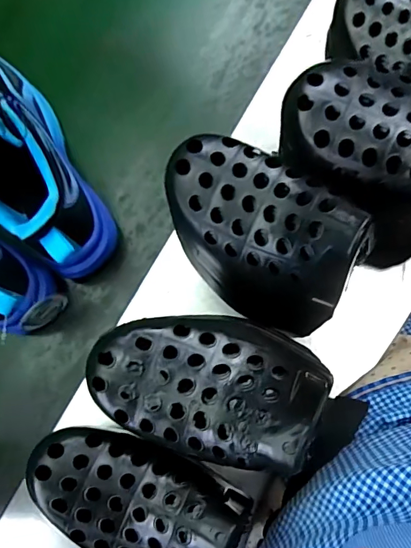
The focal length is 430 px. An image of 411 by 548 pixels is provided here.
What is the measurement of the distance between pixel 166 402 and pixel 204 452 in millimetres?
36

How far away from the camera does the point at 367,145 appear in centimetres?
29.8

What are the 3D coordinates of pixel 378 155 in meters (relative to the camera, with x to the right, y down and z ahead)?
(0.114, -0.072, 0.296)

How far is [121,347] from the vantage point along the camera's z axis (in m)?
0.257

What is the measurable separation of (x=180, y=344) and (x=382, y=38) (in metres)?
0.302

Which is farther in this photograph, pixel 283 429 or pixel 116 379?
pixel 116 379

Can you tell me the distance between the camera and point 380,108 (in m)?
0.302

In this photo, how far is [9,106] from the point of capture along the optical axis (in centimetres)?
39.1

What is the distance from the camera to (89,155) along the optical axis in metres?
0.496

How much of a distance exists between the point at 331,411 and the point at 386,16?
0.319 m

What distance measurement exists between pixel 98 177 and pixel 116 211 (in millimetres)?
37

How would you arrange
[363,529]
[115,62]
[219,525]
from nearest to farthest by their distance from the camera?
1. [363,529]
2. [219,525]
3. [115,62]

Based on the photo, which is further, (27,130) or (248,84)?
(248,84)

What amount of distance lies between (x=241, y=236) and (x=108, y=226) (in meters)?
0.174

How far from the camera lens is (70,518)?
250 mm

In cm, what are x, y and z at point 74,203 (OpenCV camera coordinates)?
(-10.7, -4.9, 40.6)

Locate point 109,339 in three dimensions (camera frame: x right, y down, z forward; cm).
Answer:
(-5.6, 4.3, 26.2)

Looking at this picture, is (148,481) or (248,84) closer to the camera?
(148,481)

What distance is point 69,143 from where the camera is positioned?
0.496 meters

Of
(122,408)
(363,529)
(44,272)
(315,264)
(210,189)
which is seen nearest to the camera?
(363,529)

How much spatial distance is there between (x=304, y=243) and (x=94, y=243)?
217mm

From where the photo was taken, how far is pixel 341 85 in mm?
311

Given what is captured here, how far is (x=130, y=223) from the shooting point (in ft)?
1.571
